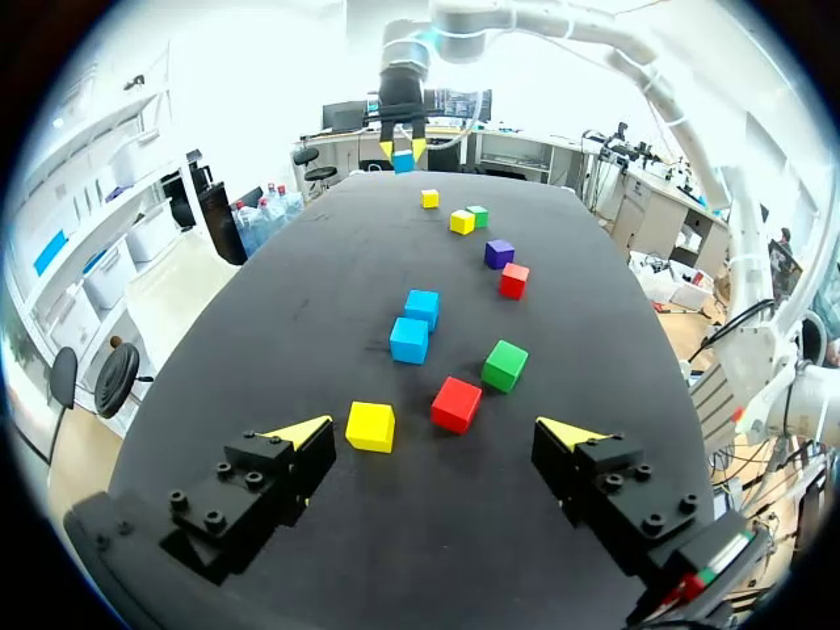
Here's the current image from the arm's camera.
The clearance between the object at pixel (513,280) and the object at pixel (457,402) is 0.16 m.
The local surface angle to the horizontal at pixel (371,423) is 1°.
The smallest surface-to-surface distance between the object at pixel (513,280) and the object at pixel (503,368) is 0.10 m.
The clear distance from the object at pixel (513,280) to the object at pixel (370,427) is 0.20 m.
